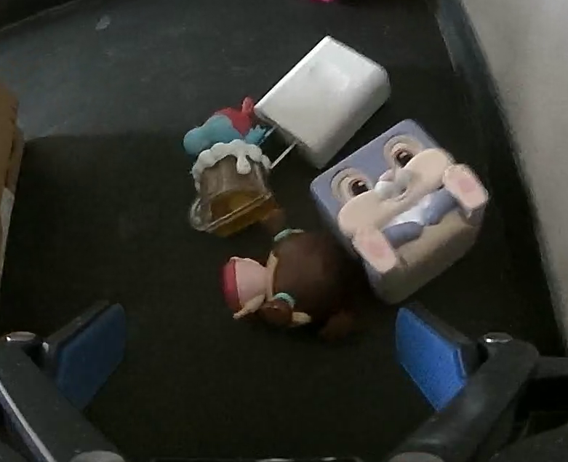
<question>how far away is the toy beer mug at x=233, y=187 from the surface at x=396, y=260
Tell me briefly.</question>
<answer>~7.3 cm</answer>
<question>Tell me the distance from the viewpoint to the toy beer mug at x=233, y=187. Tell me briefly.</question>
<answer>That's 20.4 cm.</answer>
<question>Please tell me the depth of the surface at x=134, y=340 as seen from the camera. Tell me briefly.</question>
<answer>The camera is 20.4 cm from the surface at x=134, y=340.</answer>
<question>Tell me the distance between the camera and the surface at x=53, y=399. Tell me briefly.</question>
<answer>Estimated at 7.2 cm.</answer>
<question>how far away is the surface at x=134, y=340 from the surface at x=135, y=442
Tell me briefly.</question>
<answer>Just about 4.1 cm.</answer>
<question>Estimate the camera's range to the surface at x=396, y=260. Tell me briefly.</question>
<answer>Close to 15.9 cm.</answer>
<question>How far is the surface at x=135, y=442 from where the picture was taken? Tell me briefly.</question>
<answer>It's roughly 18.6 cm from the lens.</answer>
